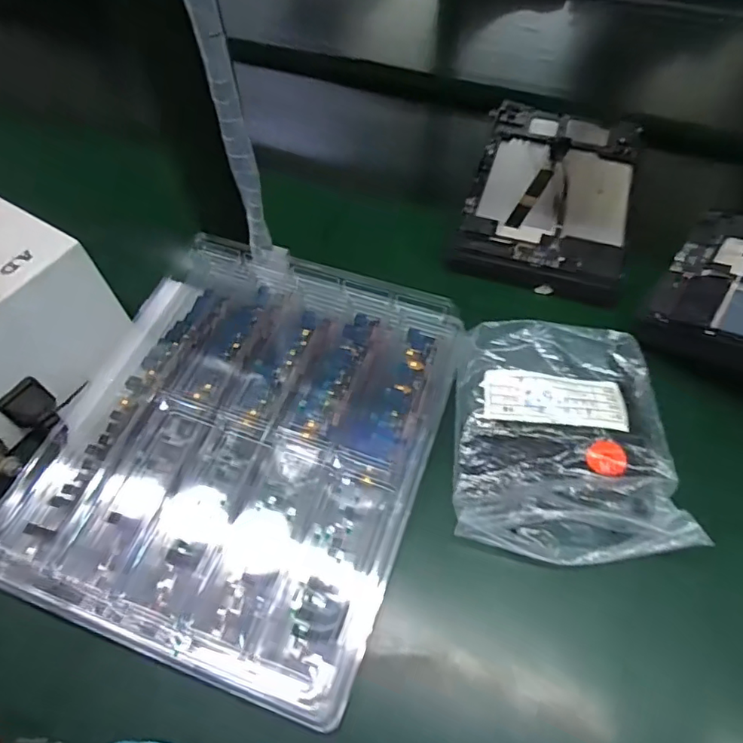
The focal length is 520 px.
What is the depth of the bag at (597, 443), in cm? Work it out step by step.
Endpoints: (454, 531), (706, 533)
Actual span: about 17.2 cm
Apparent span = sqrt((706 - 454)^2 + (533 - 531)^2) = 252 px
Distance from the camera = focal length * actual span / apparent span = 520 * 17.2 / 252 = 35.5 cm
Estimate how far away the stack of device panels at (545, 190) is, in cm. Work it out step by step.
Endpoints: (567, 115), (534, 292)
Actual span: about 17.2 cm
Apparent span = sqrt((567 - 534)^2 + (292 - 115)^2) = 180 px
Distance from the camera = focal length * actual span / apparent span = 520 * 17.2 / 180 = 49.7 cm
